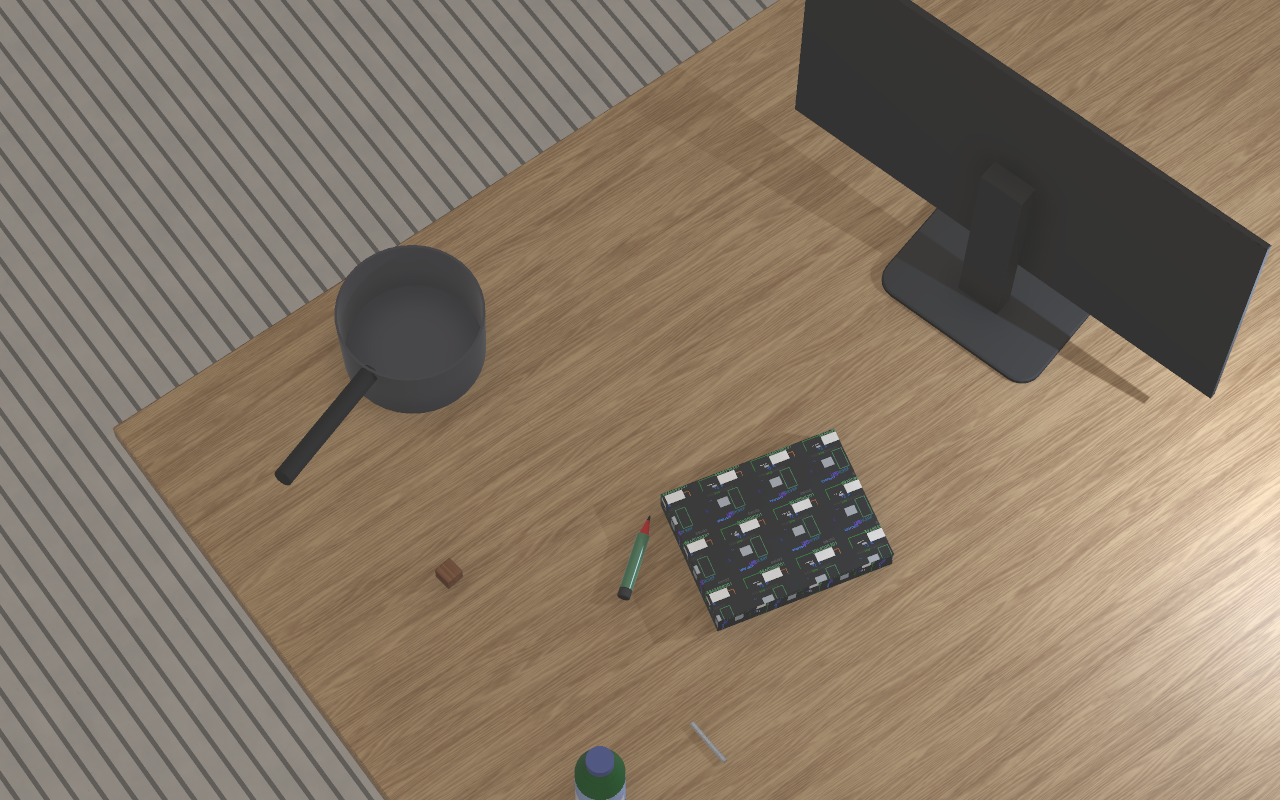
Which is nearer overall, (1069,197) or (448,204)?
(1069,197)

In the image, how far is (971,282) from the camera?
3.899 metres

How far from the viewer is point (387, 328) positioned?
12.839 ft

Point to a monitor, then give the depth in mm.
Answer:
(1022, 202), 3675 mm

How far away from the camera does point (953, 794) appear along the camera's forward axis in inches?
145.20

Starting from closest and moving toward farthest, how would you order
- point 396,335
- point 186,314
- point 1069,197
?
point 1069,197
point 396,335
point 186,314

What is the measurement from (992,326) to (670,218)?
15.64 inches

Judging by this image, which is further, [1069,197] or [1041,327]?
[1041,327]

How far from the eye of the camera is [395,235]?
4865 millimetres

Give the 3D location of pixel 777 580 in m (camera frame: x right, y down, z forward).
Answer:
(0.152, 0.200, 3.756)

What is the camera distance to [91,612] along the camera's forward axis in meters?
4.622

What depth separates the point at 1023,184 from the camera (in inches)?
145.03

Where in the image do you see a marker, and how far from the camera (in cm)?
(634, 562), 378.3 cm

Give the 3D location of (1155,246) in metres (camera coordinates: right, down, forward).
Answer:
(0.546, -0.163, 3.602)

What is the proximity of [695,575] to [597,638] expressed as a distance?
0.424ft

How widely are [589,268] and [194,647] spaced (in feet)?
3.210

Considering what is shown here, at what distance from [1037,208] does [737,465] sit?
1.450 ft

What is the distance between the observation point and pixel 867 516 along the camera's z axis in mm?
3789

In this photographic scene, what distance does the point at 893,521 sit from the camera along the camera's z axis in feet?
12.537
